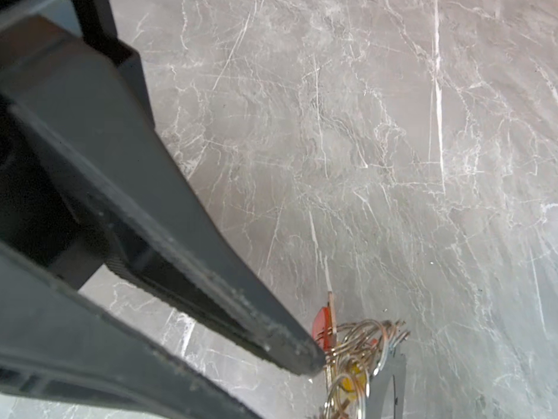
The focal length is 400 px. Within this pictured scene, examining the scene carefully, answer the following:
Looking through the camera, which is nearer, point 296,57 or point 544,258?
point 544,258

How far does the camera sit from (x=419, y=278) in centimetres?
28.4

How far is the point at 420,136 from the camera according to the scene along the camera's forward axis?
360 millimetres

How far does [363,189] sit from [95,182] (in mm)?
271

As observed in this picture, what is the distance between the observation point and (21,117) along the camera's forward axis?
0.09m

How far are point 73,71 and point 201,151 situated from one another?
0.933 ft

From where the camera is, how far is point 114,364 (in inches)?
2.88

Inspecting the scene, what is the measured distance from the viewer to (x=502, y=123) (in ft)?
1.18

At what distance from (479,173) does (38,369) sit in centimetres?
34.3

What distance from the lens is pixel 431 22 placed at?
0.45m

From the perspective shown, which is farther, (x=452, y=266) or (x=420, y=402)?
(x=452, y=266)

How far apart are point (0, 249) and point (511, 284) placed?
301 millimetres

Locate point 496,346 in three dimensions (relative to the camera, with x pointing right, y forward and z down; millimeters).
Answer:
(151, 250, 89)

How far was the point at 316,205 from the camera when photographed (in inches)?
12.93

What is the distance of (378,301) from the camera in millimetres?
278

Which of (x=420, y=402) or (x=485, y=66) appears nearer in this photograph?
(x=420, y=402)

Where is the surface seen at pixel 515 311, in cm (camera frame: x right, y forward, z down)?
(17.1, 26.2, 6.8)

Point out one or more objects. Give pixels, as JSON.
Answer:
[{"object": "keyring", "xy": [358, 341]}]
